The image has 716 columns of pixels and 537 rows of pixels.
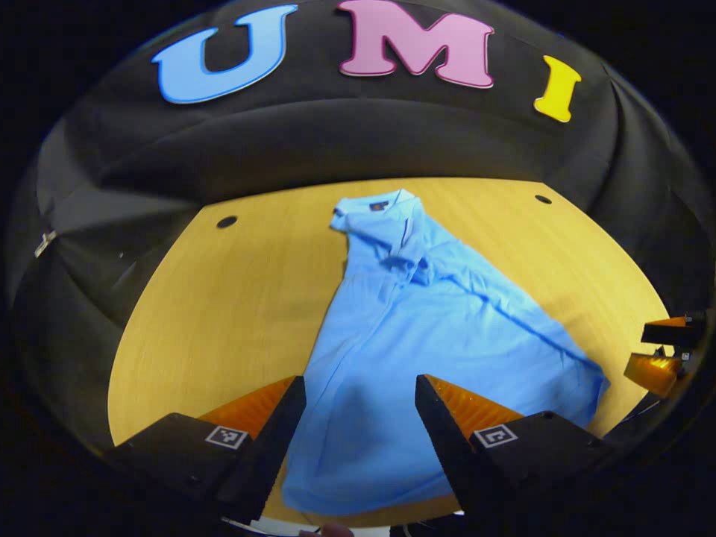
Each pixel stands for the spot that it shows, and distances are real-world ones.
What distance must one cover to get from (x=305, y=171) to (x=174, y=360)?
0.51 meters

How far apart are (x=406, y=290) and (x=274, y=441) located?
0.25 m

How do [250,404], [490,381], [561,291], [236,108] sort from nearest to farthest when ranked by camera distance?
[250,404] < [490,381] < [561,291] < [236,108]

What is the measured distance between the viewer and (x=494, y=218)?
43.0 cm

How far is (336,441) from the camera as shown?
161 millimetres

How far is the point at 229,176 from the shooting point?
479 millimetres

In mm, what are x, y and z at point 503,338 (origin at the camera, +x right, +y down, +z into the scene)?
(168, 91, 228)

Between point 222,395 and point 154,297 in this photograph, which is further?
point 154,297

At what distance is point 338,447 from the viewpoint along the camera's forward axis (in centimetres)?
15.5

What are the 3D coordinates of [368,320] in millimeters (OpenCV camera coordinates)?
(11, 67, 264)

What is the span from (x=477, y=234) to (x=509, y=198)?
0.803 feet

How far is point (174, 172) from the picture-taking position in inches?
15.96

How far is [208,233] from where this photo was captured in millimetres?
458

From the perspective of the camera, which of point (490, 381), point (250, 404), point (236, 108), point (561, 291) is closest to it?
point (250, 404)

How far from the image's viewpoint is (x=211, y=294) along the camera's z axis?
317 mm

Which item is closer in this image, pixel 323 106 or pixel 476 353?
pixel 476 353

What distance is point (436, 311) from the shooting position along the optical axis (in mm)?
269

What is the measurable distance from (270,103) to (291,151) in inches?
5.59

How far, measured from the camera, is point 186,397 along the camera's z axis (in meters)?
0.19

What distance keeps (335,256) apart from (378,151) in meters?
0.32

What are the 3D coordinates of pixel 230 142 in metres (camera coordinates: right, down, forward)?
(-0.274, -0.311, 0.395)

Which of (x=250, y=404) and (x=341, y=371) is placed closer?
(x=250, y=404)

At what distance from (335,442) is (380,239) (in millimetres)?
309
